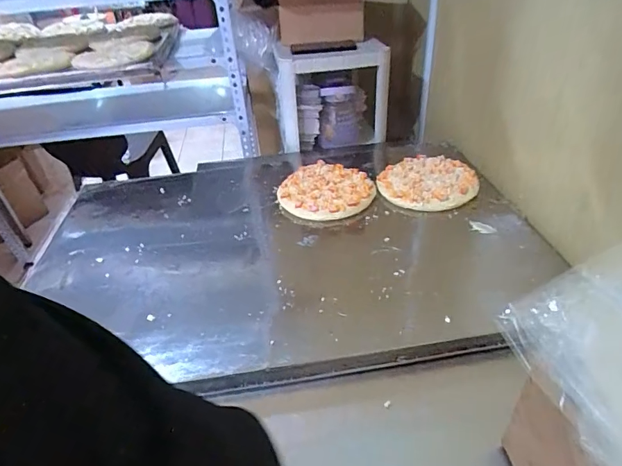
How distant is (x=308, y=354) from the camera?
57.1cm

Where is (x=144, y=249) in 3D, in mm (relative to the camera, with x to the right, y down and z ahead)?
(-316, 31, 793)

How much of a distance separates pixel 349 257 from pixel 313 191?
20.4 cm

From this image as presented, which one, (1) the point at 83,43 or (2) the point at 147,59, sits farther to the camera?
(1) the point at 83,43

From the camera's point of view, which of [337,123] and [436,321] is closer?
[436,321]

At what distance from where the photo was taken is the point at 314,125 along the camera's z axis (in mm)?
1132

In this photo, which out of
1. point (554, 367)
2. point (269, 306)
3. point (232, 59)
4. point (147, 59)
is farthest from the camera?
point (232, 59)

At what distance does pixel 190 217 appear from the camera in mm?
897

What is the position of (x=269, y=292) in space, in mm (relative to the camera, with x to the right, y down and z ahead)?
(-67, 97, 682)

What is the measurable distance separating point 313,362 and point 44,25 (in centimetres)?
150.0

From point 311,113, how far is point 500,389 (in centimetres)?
79.8

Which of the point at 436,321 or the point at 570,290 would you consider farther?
the point at 436,321

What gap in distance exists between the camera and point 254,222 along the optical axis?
85.8cm

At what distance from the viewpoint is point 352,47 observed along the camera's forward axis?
1019 mm

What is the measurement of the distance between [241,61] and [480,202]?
801 millimetres

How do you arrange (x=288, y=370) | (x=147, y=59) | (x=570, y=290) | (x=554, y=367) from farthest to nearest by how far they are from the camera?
(x=147, y=59), (x=288, y=370), (x=570, y=290), (x=554, y=367)

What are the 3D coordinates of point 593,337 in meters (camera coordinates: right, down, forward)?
(0.227, 0.084, 0.336)

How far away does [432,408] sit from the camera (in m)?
0.54

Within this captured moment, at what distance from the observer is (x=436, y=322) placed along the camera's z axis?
0.60 meters

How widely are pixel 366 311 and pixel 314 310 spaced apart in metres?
0.08

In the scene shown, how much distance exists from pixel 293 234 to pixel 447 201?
1.007ft

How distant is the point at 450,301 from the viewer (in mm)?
637

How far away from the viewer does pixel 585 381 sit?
319 millimetres
